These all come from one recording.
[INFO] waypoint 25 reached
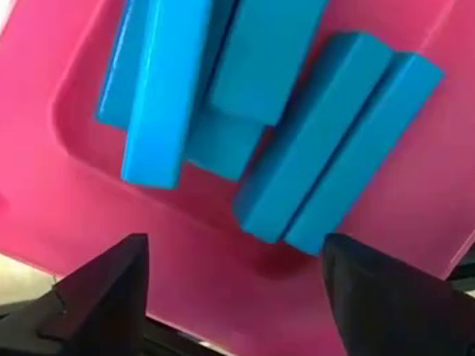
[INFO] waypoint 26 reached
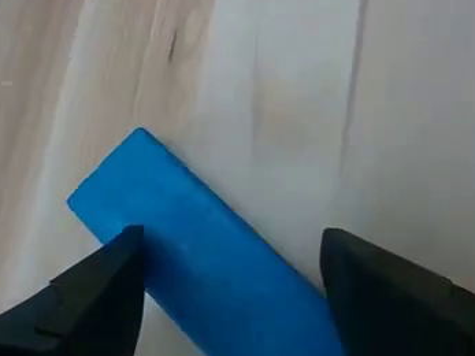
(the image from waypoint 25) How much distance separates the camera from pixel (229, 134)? 14.4cm
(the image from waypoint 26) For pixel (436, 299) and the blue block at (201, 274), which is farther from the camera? The blue block at (201, 274)
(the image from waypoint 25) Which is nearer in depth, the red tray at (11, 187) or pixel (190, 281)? The red tray at (11, 187)
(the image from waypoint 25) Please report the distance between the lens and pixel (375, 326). 8.0cm
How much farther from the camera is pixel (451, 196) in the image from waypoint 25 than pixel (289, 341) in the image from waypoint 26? 3.7cm
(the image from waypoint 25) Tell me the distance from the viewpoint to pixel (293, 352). 13.4cm
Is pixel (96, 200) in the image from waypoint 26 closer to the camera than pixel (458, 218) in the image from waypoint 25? Yes
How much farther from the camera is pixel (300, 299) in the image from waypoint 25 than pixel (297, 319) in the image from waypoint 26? 6.2cm
